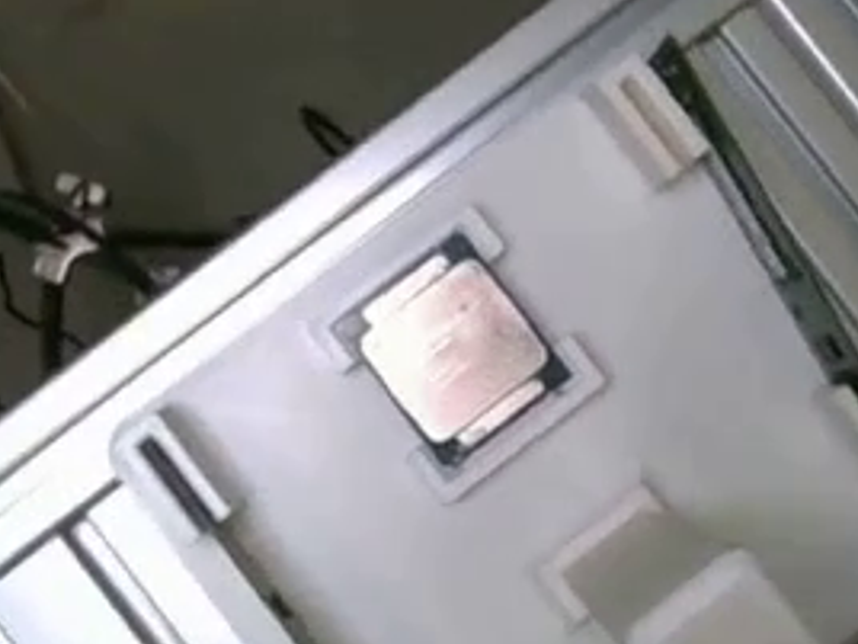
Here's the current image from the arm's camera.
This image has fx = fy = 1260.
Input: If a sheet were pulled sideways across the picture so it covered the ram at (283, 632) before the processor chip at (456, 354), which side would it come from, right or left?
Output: Left
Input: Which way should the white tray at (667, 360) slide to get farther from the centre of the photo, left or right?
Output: Right
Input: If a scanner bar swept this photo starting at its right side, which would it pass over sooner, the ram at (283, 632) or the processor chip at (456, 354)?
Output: The processor chip
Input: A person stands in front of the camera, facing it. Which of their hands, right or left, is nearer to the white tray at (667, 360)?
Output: Left
